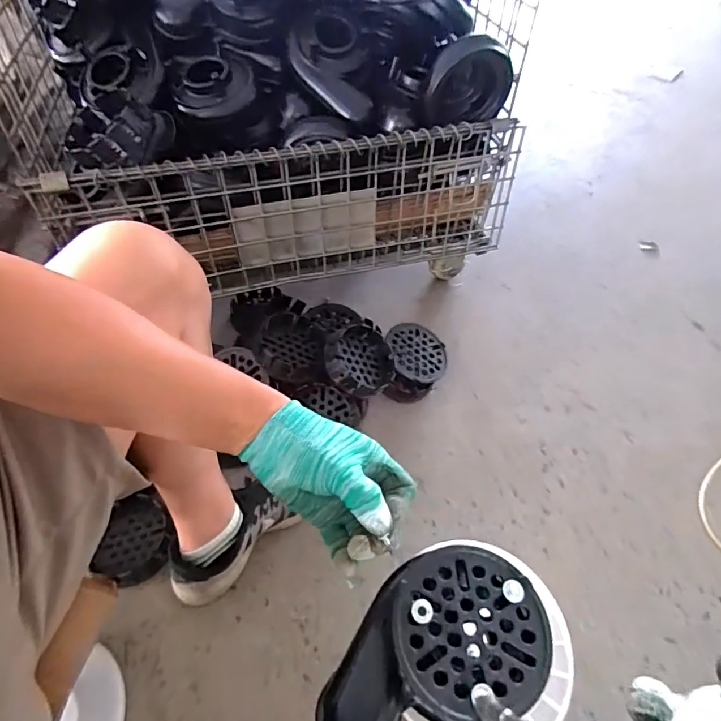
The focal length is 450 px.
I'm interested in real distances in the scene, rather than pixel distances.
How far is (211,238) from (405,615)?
2.149 feet

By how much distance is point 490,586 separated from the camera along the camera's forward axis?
417mm

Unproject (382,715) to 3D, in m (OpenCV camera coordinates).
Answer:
(0.020, 0.312, 0.398)

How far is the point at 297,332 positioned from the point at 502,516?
1.592 feet

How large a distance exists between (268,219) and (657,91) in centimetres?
163.0

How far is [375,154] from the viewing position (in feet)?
2.380

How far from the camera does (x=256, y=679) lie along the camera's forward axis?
62.5cm

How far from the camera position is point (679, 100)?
1572 mm

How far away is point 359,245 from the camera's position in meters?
0.839

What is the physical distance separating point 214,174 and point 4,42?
354 mm

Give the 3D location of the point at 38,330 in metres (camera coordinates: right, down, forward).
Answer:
(-0.215, -0.020, 0.303)

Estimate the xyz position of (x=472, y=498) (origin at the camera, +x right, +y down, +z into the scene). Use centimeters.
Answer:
(19.4, 23.8, 78.4)

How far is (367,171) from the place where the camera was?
74.3 centimetres

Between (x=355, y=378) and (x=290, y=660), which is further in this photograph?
(x=355, y=378)

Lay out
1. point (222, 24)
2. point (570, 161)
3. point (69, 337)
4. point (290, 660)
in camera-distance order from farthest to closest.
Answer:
point (570, 161) > point (222, 24) > point (290, 660) > point (69, 337)

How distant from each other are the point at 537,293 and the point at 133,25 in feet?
3.052

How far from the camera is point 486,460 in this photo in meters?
0.811

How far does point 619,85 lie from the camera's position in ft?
5.093

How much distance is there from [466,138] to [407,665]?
2.407 feet

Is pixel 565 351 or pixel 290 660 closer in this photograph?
pixel 290 660

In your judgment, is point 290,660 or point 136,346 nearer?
point 136,346

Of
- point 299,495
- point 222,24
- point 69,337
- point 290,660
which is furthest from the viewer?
point 222,24

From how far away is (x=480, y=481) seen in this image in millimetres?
794
